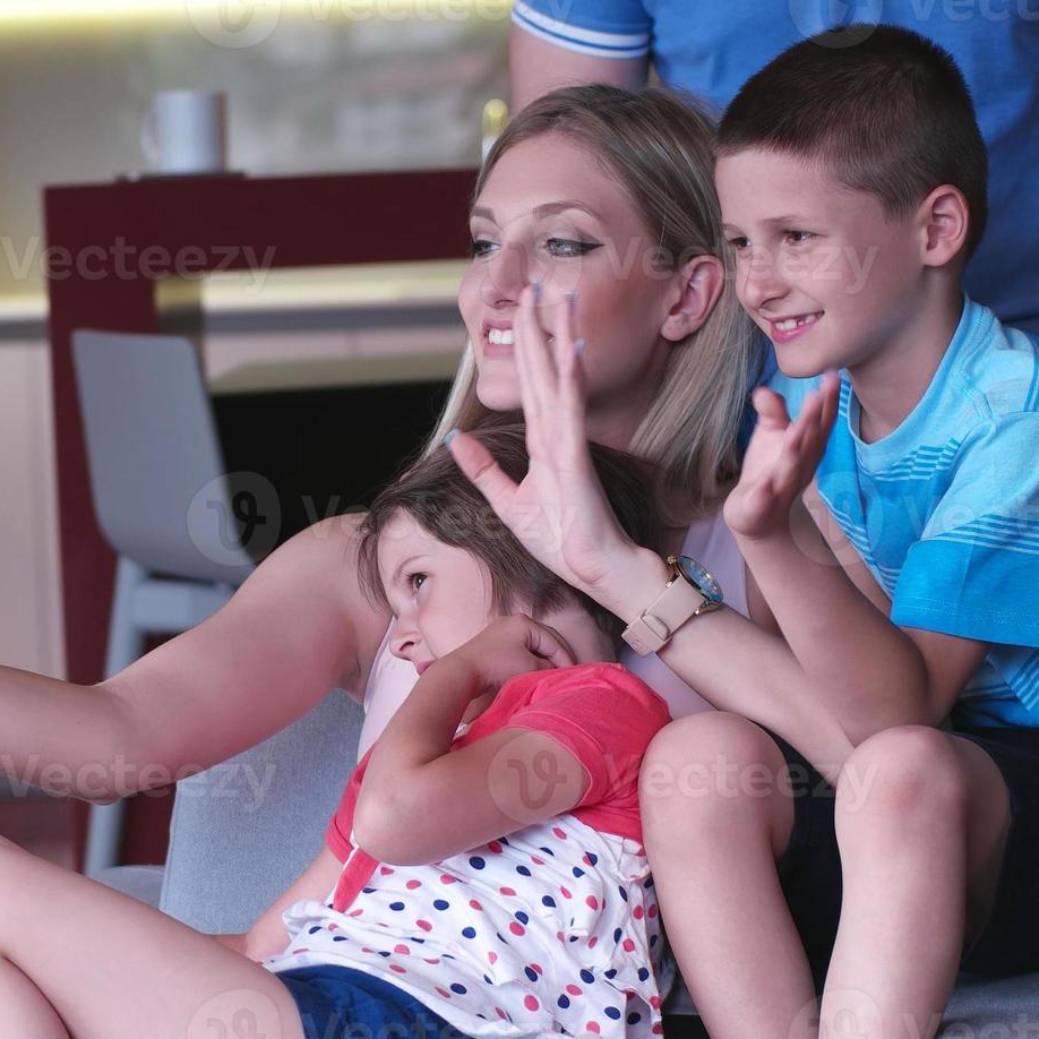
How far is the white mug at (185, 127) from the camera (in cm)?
589.6
